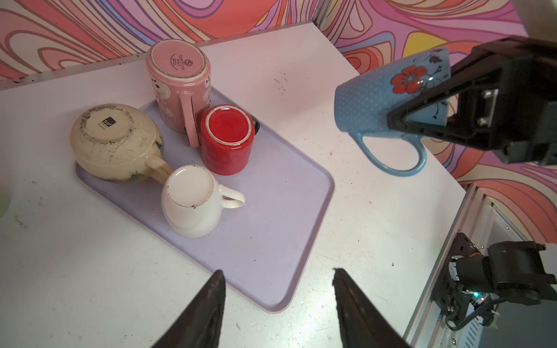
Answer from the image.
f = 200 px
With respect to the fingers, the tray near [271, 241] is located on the left.
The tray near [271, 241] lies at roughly 34cm from the camera.
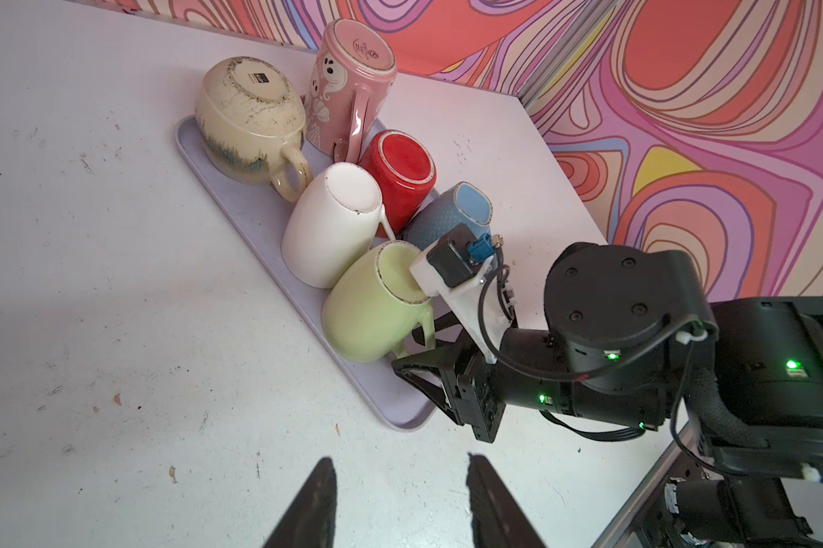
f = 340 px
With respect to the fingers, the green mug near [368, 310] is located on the left.
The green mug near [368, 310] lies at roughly 28cm from the camera.
